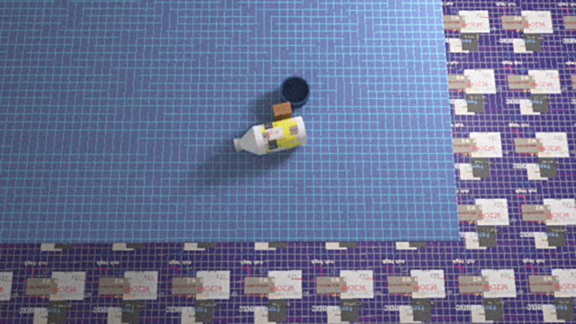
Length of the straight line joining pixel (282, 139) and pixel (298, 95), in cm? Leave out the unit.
14.7
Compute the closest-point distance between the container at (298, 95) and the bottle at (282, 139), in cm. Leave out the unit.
3.1
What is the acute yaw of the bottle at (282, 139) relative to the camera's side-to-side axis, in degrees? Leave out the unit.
13
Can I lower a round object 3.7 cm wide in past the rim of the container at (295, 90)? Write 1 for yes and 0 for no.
1
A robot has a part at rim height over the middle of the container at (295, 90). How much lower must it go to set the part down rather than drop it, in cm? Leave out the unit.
3.3
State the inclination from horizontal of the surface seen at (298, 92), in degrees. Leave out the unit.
0
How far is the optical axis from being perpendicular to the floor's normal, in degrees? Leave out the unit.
78
